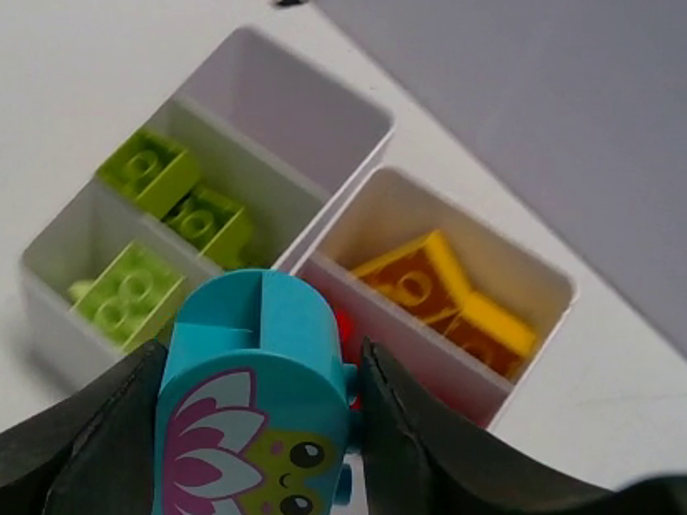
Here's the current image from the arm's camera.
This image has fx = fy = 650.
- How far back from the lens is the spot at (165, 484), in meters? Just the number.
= 0.127
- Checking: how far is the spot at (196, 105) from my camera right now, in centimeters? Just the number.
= 32.1
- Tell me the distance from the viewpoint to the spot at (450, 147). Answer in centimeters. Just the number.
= 52.9
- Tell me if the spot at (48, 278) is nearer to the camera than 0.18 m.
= no
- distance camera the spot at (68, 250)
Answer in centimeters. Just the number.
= 29.9
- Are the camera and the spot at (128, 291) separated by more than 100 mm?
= yes
